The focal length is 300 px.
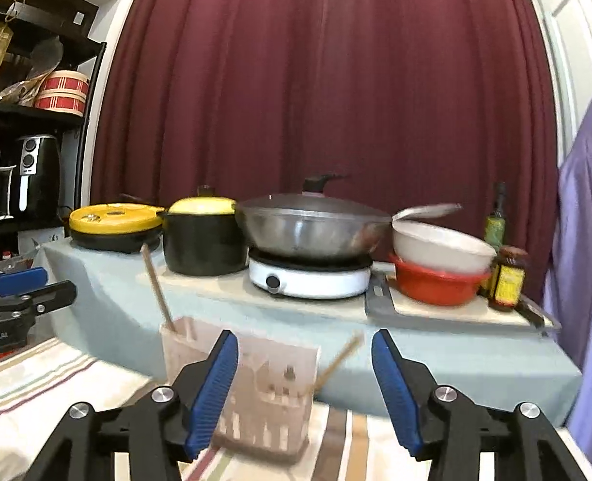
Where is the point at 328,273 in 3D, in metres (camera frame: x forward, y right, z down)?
(0.510, 0.055, 0.056)

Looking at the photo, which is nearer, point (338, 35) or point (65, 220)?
point (338, 35)

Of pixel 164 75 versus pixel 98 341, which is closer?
pixel 98 341

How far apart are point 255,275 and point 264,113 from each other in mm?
651

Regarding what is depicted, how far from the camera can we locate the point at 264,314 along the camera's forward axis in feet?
1.69

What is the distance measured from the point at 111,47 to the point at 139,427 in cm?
151.8

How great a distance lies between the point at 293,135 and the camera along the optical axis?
0.97 m

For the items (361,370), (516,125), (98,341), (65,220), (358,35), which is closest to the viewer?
(361,370)

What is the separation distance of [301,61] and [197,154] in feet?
1.65

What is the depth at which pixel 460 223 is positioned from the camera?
2.789 feet

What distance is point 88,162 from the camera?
3.279 ft

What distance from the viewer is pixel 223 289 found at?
58.8 centimetres

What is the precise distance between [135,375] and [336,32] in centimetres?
109.2

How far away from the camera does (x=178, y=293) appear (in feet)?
1.86

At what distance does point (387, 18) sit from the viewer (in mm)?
781

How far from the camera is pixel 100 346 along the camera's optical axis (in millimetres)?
568

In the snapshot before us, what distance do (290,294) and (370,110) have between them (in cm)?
65.1

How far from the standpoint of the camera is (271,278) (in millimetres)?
513

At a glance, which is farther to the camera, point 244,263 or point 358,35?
point 358,35

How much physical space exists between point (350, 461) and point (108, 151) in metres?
1.32

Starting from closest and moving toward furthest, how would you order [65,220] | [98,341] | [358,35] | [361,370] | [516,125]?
[361,370] → [98,341] → [516,125] → [358,35] → [65,220]

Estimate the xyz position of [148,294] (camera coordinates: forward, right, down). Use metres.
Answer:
(0.559, -0.308, 0.107)

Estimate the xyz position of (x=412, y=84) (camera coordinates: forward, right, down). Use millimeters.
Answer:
(811, 365, -507)
